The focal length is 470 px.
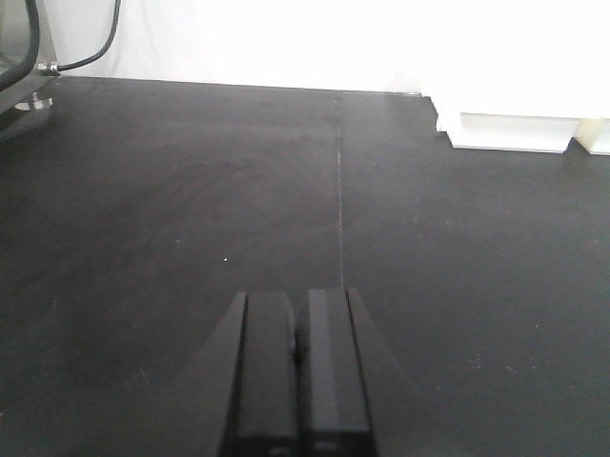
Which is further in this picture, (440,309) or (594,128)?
(594,128)

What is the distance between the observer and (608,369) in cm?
29.6

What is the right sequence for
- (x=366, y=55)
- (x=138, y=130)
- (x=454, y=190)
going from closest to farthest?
(x=454, y=190) → (x=138, y=130) → (x=366, y=55)

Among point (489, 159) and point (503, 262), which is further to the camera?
point (489, 159)

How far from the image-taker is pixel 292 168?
516 mm

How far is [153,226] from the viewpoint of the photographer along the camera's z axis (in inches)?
16.32

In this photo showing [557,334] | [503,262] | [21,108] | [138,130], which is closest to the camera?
[557,334]

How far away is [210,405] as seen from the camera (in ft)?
0.233

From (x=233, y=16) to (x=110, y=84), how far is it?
0.217m

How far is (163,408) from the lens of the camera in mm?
71

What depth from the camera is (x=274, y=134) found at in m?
0.592

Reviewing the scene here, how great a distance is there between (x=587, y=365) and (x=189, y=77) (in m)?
0.661

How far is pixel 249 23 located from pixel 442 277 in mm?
516

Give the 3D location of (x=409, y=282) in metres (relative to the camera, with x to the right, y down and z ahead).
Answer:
(0.087, 0.058, 0.360)

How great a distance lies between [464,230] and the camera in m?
0.421

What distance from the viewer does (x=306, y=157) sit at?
1.766 feet

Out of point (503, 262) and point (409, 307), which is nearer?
point (409, 307)

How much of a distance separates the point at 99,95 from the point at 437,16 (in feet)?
1.652

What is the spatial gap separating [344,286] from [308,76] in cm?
48.0

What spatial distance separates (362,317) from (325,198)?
14.42 inches

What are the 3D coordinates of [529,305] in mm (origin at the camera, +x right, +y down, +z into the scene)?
(170, 72, 344)

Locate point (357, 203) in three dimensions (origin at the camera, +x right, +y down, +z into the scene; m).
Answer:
(0.061, -0.003, 0.455)

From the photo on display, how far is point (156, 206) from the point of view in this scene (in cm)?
44.3
